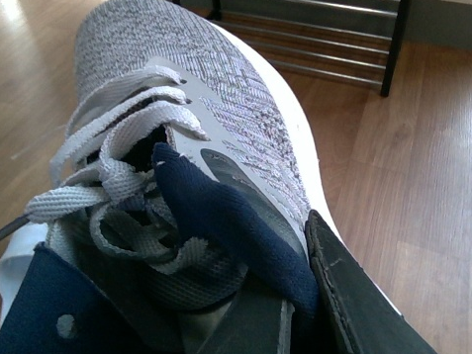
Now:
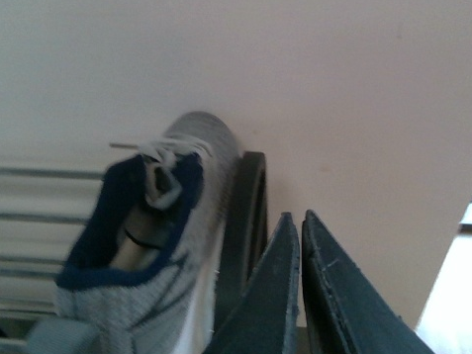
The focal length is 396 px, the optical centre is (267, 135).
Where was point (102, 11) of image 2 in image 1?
out of view
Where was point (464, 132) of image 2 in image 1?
out of view
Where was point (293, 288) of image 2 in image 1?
on the gripper
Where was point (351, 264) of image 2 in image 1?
on the gripper
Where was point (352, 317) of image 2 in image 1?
on the gripper
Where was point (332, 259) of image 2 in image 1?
on the gripper
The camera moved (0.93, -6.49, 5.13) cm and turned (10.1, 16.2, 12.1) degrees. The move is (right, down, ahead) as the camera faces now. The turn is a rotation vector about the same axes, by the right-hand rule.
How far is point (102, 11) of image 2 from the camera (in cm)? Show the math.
In image 1: out of view, so can't triangulate
Depth by eye ≈ 34.5 cm
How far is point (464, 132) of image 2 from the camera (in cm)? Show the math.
In image 1: out of view, so can't triangulate
Depth by eye ≈ 40.2 cm
